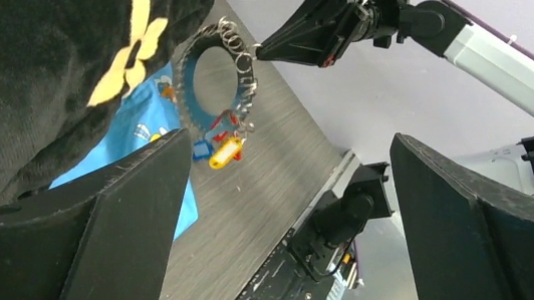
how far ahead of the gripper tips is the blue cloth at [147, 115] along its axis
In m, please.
Approx. 0.186 m
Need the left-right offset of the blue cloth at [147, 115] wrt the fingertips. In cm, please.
16.9 cm left
